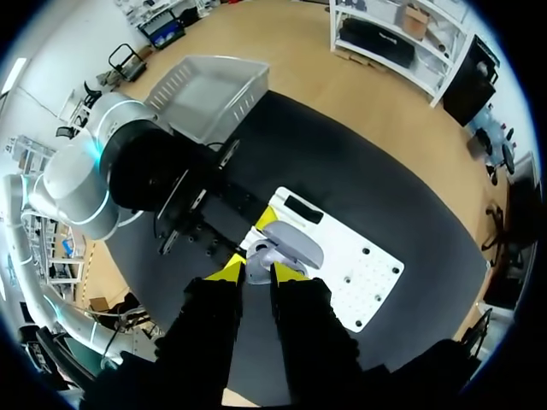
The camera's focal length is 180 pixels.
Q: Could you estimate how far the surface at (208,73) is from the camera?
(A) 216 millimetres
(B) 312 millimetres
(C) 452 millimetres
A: C
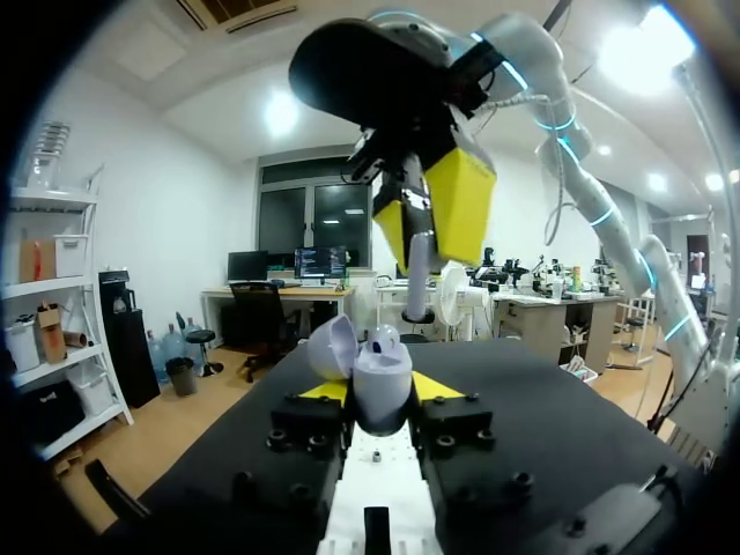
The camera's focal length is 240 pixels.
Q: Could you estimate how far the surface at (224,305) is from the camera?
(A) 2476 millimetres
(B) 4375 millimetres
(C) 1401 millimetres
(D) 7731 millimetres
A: A
